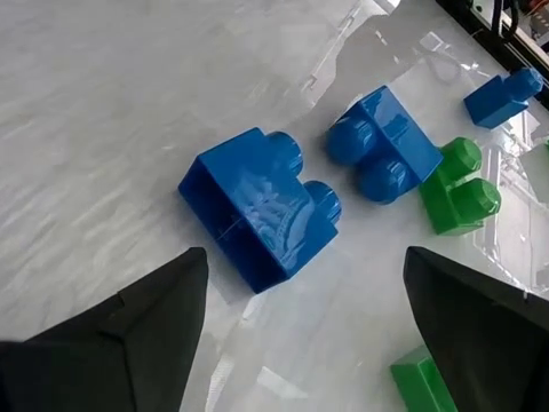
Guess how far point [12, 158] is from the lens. From the lens, point [12, 158] is about 5.9 in away.
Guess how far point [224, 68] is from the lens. From the lens, point [224, 68] is about 9.1 in away.
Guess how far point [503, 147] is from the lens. From the lens, point [503, 147] is about 14.9 in away.
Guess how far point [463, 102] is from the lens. From the lens, point [463, 102] is about 14.7 in away.
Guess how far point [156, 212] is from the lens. From the lens, point [156, 212] is about 6.7 in away.
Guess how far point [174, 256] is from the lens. From the lens, point [174, 256] is about 6.5 in away.
